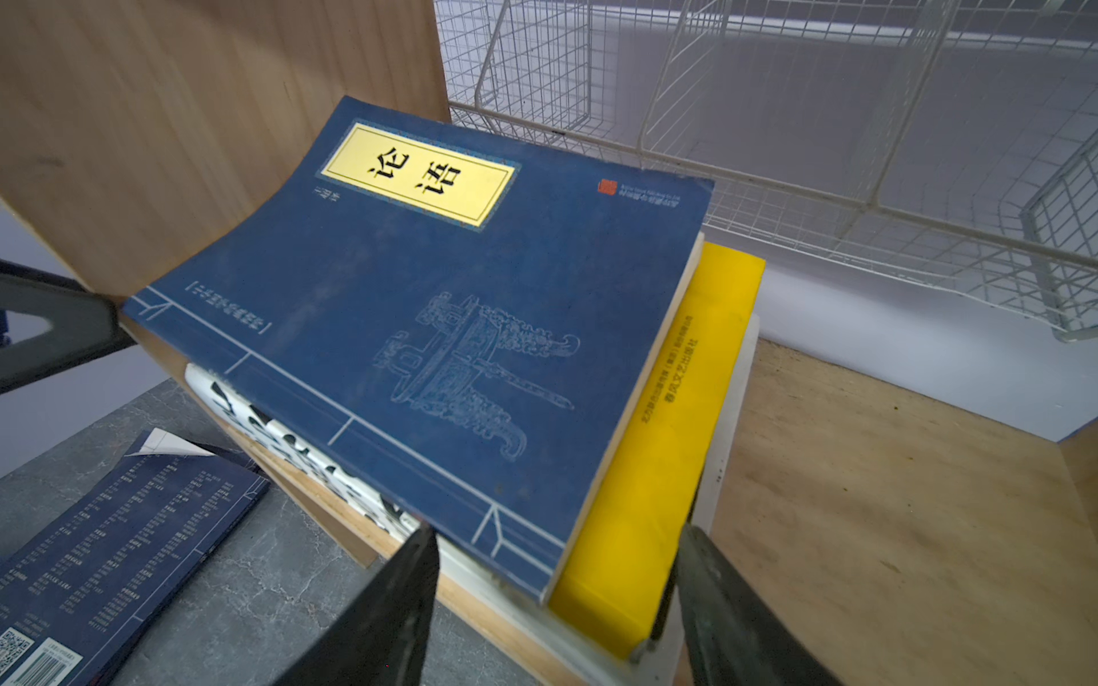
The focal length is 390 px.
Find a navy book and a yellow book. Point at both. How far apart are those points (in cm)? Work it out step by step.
Navy book: pixel (432, 308), depth ≈ 13.1 cm
Yellow book: pixel (608, 594), depth ≈ 9.1 cm
Difference across the image ≈ 8.5 cm
Depth difference = 13.1 - 9.1 = 4.0 cm
Total distance = √(difference across the image² + depth difference²) = √(8.5² + 4.0²) = 9.4 cm
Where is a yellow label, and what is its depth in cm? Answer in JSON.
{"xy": [421, 175], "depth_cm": 16.4}
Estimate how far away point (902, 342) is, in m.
0.343
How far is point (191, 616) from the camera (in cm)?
32.1
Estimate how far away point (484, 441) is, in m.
0.104
